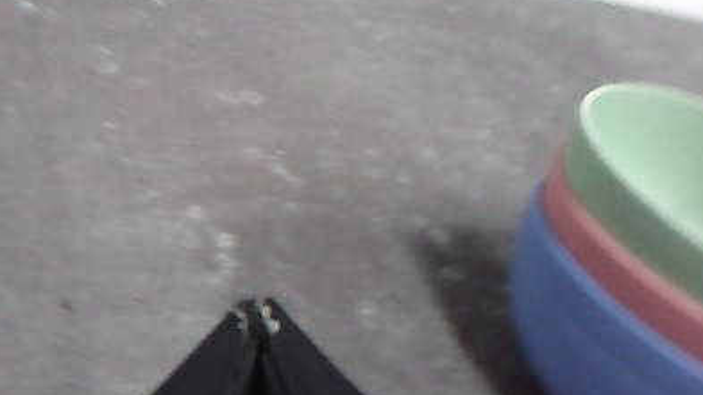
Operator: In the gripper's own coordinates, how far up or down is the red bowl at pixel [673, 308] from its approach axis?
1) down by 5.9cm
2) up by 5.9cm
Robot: 1
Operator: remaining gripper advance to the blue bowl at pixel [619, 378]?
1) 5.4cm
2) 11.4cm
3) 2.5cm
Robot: 2
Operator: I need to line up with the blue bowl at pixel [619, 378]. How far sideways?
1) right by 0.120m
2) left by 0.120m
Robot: 1
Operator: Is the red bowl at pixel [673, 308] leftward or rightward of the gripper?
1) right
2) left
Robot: 1
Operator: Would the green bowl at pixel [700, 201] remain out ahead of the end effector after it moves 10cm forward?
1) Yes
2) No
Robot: 1
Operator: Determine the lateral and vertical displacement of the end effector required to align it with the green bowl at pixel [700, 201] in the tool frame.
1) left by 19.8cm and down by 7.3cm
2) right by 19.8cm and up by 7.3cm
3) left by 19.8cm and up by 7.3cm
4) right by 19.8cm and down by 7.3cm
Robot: 4
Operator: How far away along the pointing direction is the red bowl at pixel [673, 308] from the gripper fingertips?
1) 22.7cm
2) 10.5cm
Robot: 2
